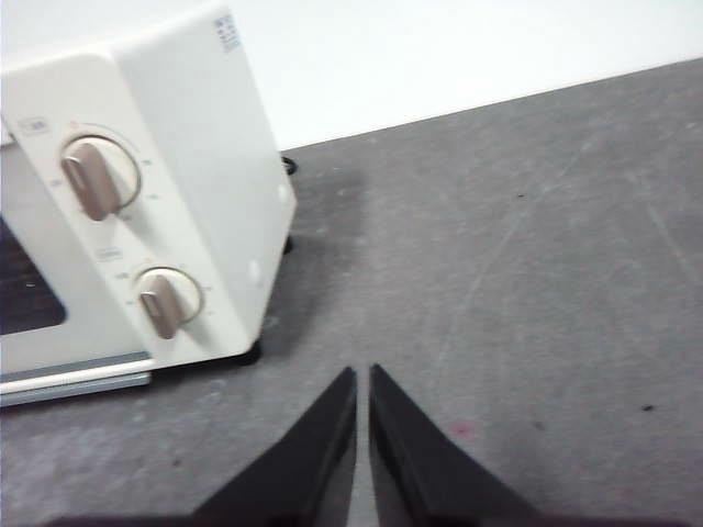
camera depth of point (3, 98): 219 mm
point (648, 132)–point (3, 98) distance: 529 mm
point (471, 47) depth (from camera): 646 mm
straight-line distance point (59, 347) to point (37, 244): 76 mm
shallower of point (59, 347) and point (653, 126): point (59, 347)
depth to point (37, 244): 265 mm
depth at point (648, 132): 498 mm
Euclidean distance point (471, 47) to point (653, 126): 251 mm
